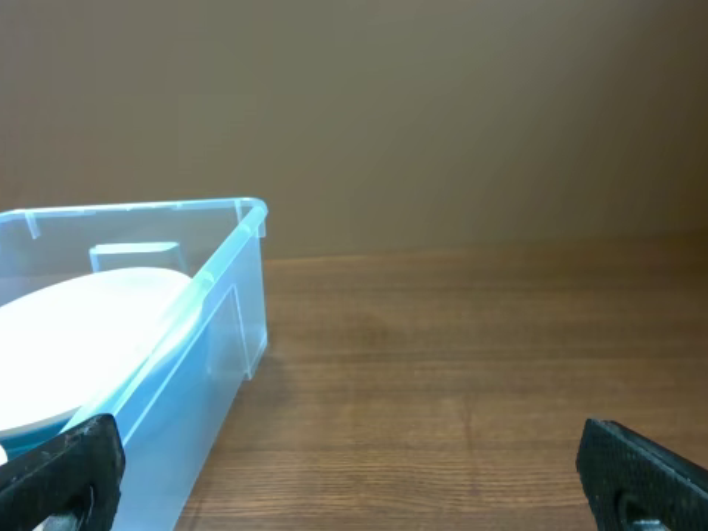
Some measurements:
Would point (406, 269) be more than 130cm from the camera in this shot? No
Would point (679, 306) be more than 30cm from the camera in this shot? Yes
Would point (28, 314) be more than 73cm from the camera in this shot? No
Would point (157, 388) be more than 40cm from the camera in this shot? No
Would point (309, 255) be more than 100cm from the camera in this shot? No
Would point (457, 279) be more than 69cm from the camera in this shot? No
